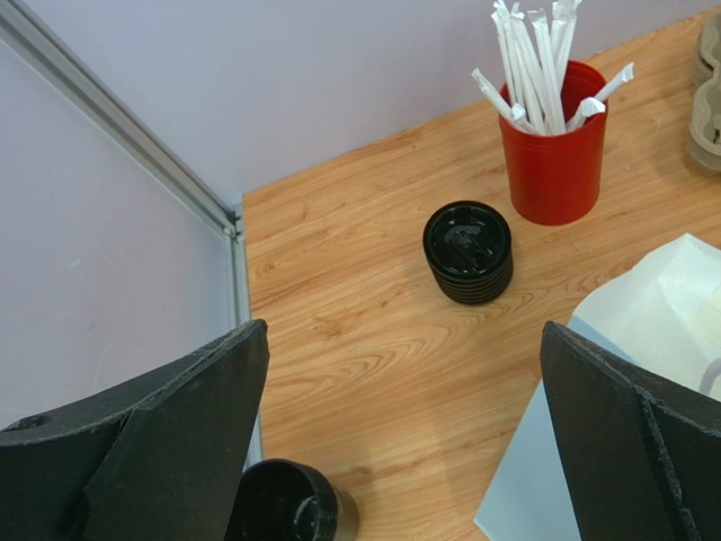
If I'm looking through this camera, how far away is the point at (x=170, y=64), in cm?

roughly 58.6cm

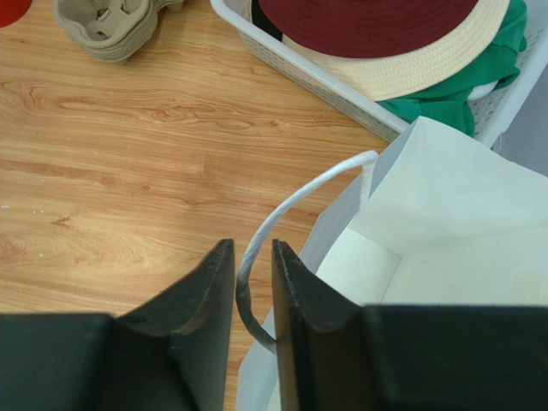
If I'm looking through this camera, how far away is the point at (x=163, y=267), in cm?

roughly 43.7cm

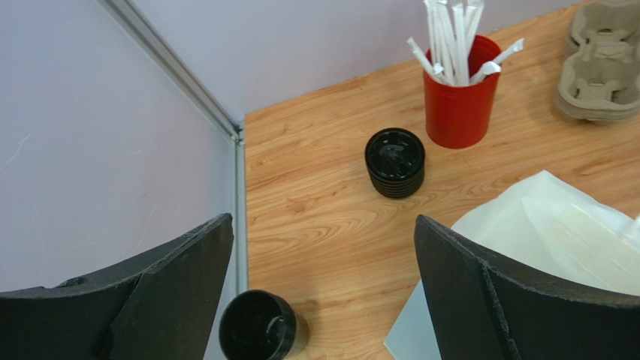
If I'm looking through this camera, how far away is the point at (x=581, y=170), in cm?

roughly 48.4cm

